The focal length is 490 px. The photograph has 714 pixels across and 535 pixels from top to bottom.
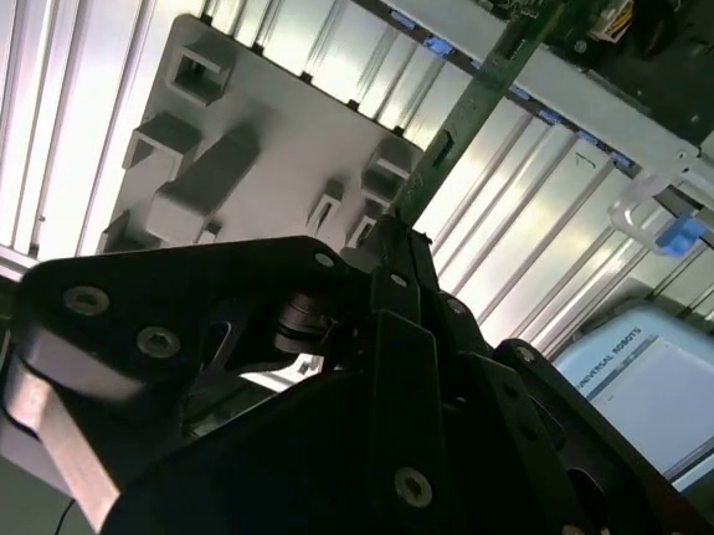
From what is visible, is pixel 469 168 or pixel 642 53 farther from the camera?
pixel 469 168

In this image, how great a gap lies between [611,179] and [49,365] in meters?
0.412

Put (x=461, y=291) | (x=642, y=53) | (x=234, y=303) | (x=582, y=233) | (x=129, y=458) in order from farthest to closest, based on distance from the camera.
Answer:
(x=461, y=291), (x=582, y=233), (x=642, y=53), (x=234, y=303), (x=129, y=458)

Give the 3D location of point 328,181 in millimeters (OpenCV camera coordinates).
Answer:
(-23, -69, 399)

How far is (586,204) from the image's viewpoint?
15.81 inches

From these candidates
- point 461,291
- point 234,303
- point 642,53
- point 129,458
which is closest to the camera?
point 129,458

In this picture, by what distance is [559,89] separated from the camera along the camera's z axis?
199 millimetres

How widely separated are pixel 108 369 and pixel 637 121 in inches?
8.55

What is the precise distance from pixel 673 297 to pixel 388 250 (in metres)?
0.409

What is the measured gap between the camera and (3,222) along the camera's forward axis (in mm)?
444

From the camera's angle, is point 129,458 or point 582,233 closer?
point 129,458

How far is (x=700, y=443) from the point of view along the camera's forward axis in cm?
50.1

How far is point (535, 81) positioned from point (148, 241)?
35.5cm

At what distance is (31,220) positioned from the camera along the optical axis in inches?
17.39

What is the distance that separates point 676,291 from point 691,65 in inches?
10.31

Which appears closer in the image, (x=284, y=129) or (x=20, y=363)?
(x=20, y=363)

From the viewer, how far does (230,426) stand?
0.071 meters

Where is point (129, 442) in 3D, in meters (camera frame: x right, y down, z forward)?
(-0.032, 0.025, 0.069)

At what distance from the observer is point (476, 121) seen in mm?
160

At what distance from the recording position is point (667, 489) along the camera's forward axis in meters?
0.092

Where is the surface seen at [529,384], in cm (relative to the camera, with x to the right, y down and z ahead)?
(4.1, 2.8, 11.5)

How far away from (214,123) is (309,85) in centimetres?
8.0

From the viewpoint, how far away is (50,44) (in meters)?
0.364
